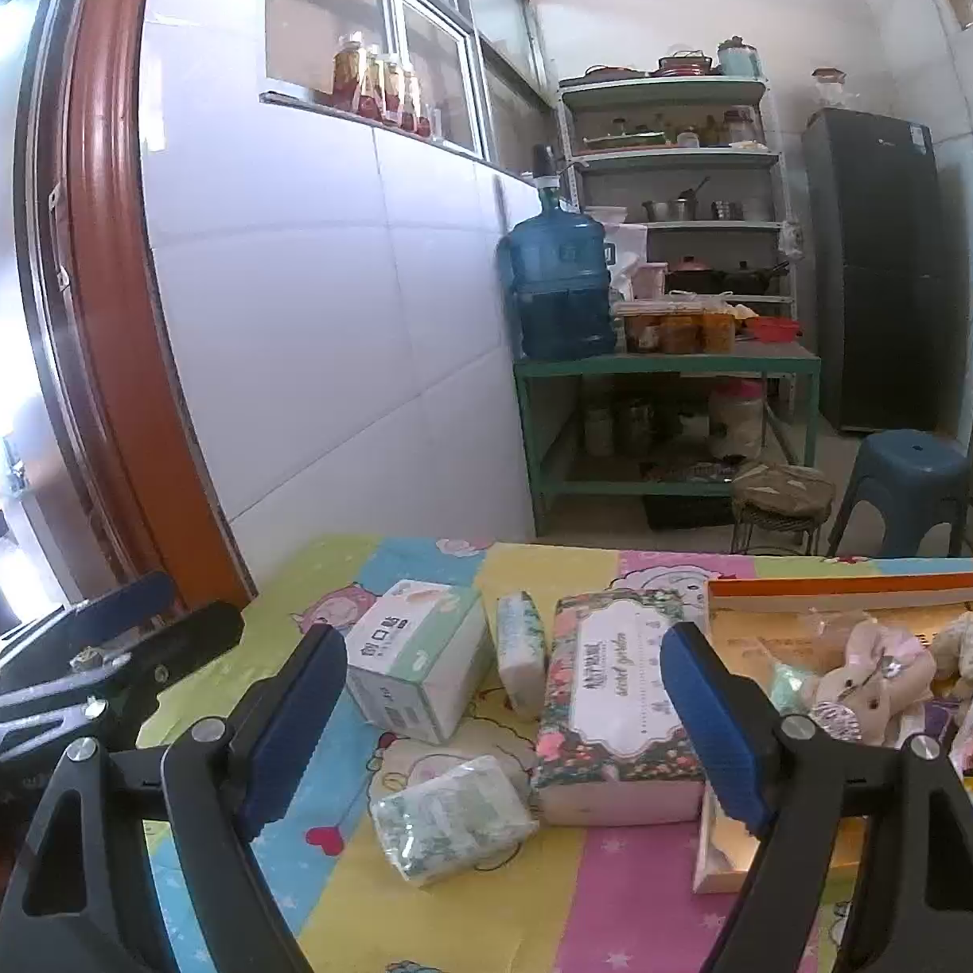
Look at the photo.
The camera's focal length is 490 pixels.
Query: check: width of the small tissue pack at 520,651 < 6 cm?
Options: No | Yes
Result: Yes
Query: Is it the pink plush toy at 875,674 or the white-green box at 417,658 that's farther from the camera?
Options: the white-green box | the pink plush toy
Result: the white-green box
Query: Need to know the nearer one: the small tissue pack at 520,651 or the cartoon-print tablecloth at 591,877.
Options: the small tissue pack | the cartoon-print tablecloth
Result: the cartoon-print tablecloth
Query: The dark fridge at 879,273 or the blue stool at 902,488, farther from camera?
Options: the dark fridge | the blue stool
Result: the dark fridge
Query: Who's farther from the camera here, the floral tissue pack at 612,706 or the orange-rimmed tray at 863,587?
Options: the orange-rimmed tray | the floral tissue pack
Result: the orange-rimmed tray
